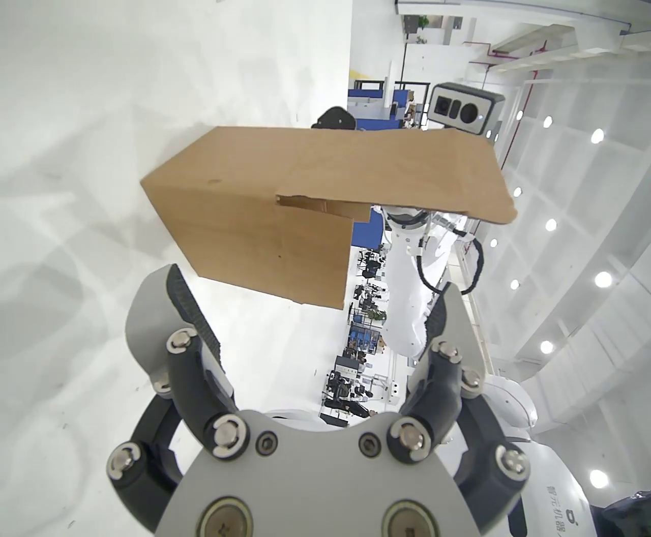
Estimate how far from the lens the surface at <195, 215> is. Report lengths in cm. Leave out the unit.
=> 13.4
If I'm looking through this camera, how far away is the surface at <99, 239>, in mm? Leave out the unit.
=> 114
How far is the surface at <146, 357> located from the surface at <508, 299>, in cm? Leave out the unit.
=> 992.8
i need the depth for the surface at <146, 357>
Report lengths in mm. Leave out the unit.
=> 74
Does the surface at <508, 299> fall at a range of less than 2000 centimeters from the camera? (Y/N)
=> Y
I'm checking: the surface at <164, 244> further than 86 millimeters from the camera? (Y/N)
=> Y
